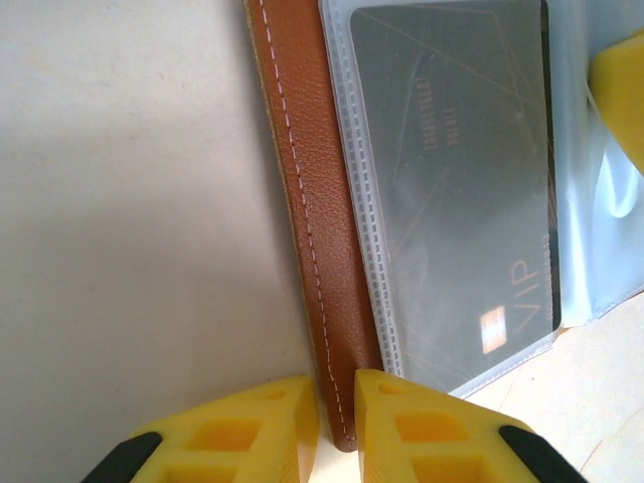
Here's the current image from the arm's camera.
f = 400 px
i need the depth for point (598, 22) 10.5 cm
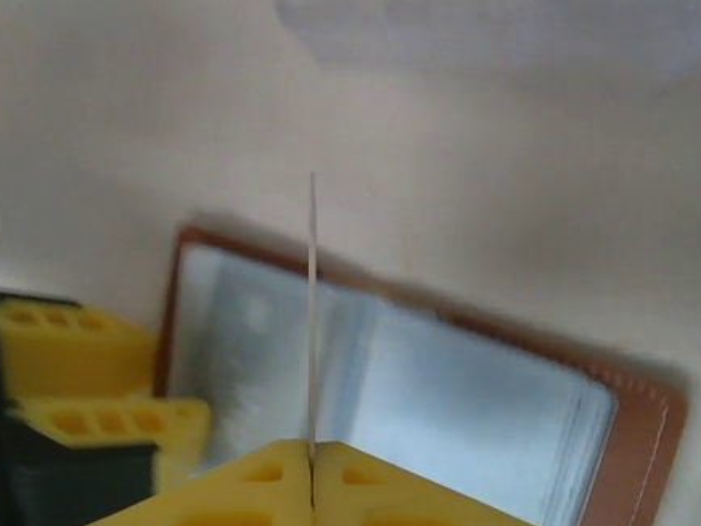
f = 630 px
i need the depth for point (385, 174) 18.6 cm
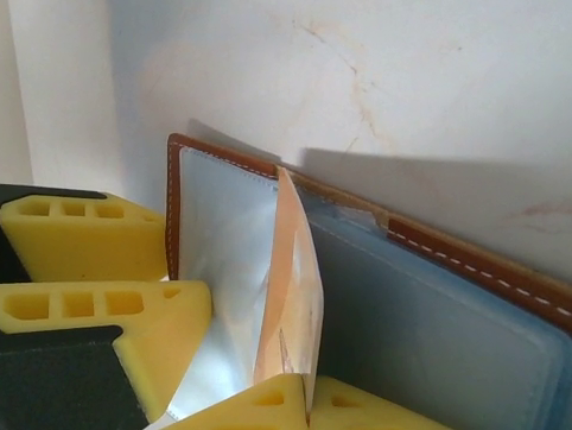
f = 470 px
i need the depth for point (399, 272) 8.4 cm
